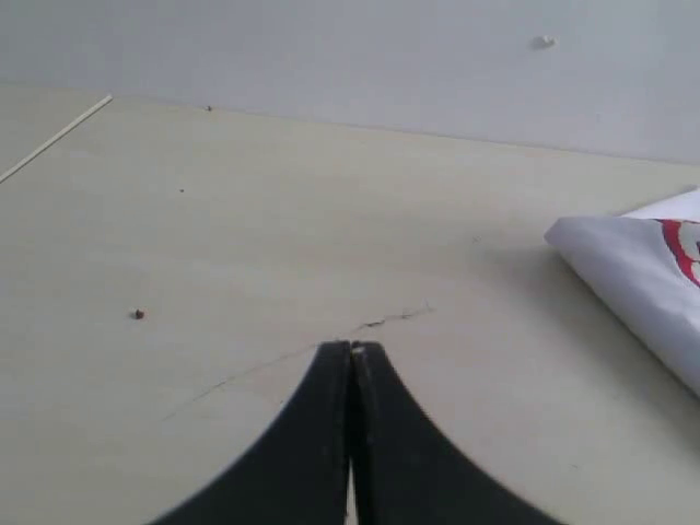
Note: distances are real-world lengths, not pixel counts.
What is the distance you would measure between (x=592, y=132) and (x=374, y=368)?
0.645m

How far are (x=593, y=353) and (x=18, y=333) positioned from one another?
38.5 cm

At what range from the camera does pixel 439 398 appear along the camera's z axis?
335 mm

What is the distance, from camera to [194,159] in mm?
569

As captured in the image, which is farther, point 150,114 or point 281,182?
point 150,114

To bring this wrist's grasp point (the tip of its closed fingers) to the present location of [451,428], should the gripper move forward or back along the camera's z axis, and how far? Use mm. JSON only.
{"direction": "forward", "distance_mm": 198}

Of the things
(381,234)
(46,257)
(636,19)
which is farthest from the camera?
(636,19)

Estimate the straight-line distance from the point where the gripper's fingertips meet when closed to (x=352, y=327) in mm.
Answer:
262

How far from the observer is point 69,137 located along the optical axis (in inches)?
23.16

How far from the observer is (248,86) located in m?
0.659

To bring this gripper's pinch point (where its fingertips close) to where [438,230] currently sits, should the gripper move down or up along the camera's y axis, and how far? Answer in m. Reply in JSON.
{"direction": "up", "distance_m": 0.039}

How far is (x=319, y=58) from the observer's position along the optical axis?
0.628m

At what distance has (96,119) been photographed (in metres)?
0.629

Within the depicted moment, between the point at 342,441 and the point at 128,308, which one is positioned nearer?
the point at 342,441

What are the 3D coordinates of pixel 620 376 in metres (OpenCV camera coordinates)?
(0.181, 0.092, 0.360)

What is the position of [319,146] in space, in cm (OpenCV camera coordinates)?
(-3.3, -10.7, 62.3)

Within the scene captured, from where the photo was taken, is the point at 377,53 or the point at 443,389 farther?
the point at 377,53

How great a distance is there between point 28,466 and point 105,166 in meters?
0.329

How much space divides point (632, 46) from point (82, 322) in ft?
1.965

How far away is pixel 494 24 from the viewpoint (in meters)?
0.590

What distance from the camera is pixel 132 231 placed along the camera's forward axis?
17.87 inches

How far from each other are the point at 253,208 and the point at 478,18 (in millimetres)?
324

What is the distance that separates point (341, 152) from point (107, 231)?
0.876 ft

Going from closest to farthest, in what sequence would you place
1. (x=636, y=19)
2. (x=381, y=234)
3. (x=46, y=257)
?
(x=46, y=257)
(x=381, y=234)
(x=636, y=19)

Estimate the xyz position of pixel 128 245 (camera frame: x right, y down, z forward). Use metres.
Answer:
(-0.178, 0.006, 0.438)

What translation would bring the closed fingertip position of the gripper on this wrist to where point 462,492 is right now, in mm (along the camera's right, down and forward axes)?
(12, -2, -55)

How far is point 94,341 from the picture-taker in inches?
13.86
